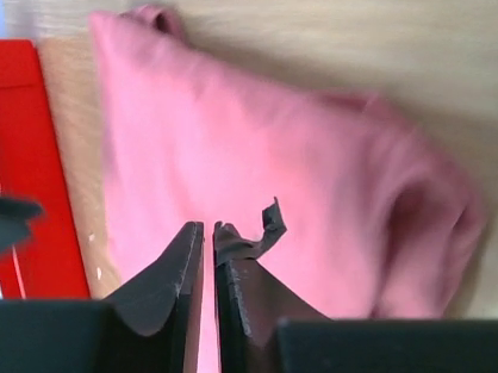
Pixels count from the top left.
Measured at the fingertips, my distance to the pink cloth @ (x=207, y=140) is 70 mm.
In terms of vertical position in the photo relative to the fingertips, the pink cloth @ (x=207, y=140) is further up.
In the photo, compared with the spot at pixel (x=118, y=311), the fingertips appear higher.
